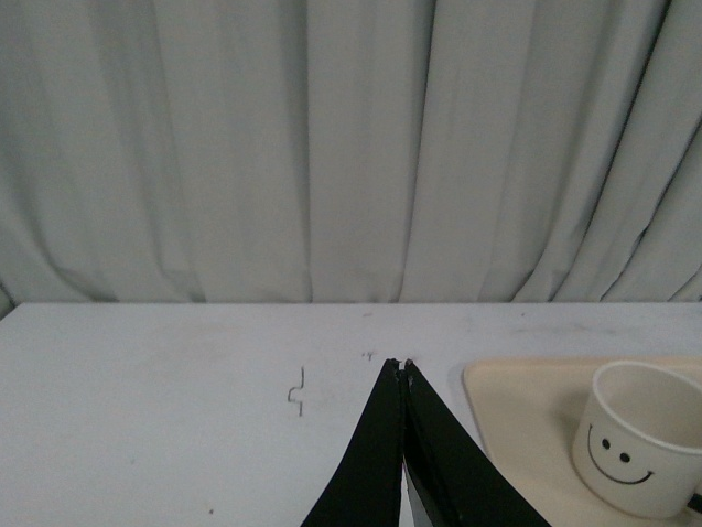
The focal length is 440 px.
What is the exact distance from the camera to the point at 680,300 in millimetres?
631

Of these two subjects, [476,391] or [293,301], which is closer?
[476,391]

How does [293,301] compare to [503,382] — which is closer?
[503,382]

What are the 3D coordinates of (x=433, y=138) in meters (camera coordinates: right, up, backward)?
(0.087, 0.132, -0.465)

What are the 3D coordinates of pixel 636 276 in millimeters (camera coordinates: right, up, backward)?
(385, -17, -589)

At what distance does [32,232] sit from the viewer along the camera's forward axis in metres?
0.526

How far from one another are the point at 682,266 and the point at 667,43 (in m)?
0.300

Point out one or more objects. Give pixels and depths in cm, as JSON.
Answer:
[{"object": "plate", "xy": [515, 416], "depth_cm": 43.6}]

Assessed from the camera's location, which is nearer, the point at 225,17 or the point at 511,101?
the point at 225,17

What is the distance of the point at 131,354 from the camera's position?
0.508 metres

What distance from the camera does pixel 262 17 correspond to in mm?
409

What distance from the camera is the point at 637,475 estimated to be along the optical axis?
318 mm

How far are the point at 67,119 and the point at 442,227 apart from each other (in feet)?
1.379

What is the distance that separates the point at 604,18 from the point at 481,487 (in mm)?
510

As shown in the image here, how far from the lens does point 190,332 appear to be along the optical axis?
544 mm

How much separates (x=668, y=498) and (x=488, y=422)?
14.7 centimetres

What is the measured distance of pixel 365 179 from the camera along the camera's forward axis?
1.605 feet

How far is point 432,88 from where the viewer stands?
0.437 m
